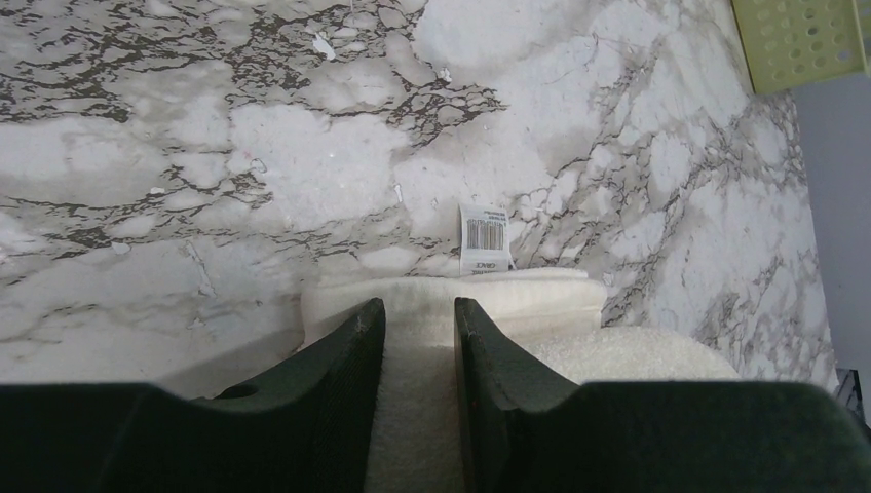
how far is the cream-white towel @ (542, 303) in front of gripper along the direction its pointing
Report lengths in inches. About 0.9 in.
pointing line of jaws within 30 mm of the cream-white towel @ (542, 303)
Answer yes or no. No.
